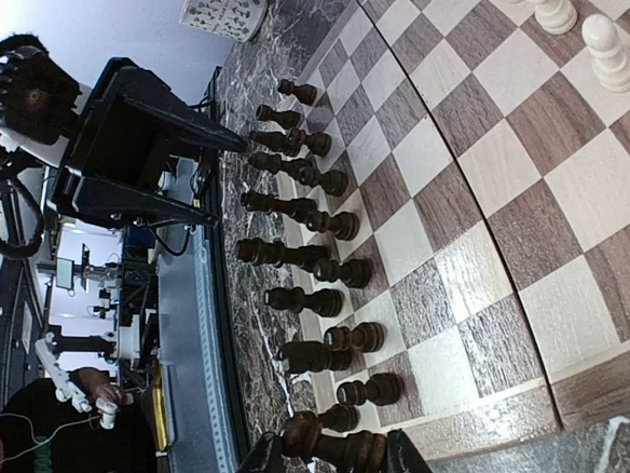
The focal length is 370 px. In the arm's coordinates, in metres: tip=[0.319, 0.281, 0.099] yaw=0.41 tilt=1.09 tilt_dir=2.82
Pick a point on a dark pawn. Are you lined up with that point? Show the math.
Dark pawn: pixel (383, 388)
Where the gripper would land if lowered straight down: (333, 447)
Gap right in the picture ~ -0.039 m (measured parallel to the ground, though from here the point appears right of the landing spot)
Gap up in the picture ~ 0.007 m
Picture right, in the arm's axes = (cos(yaw), sin(yaw)) = (cos(0.41), sin(0.41)) = (0.917, 0.399)
Picture up, in the arm's axes = (-sin(yaw), cos(yaw)) = (-0.399, 0.917)
Move = gap right * picture right + gap up * picture up = -0.039 * (0.917, 0.399) + 0.007 * (-0.399, 0.917) = (-0.039, -0.009) m
Target = tip + move = (0.319, 0.281) + (-0.039, -0.009) = (0.280, 0.272) m
Length of the move = sqrt((-0.039)**2 + (-0.009)**2) = 0.040 m
Lined up (within 0.02 m)? 0.040 >= 0.02, so no
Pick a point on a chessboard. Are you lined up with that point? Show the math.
Chessboard: pixel (522, 234)
Where the gripper would land if lowered straight down: (333, 447)
Gap right in the picture ~ 0.028 m
Gap up in the picture ~ 0.064 m
Picture right, in the arm's axes = (cos(yaw), sin(yaw)) = (cos(0.41), sin(0.41)) = (0.917, 0.399)
Picture up, in the arm's axes = (-sin(yaw), cos(yaw)) = (-0.399, 0.917)
Move = gap right * picture right + gap up * picture up = 0.028 * (0.917, 0.399) + 0.064 * (-0.399, 0.917) = (0.000, 0.070) m
Target = tip + move = (0.319, 0.281) + (0.000, 0.070) = (0.319, 0.351) m
Length of the move = sqrt(0.000**2 + 0.070**2) = 0.070 m
Lined up (within 0.02 m)? 0.070 >= 0.02, so no
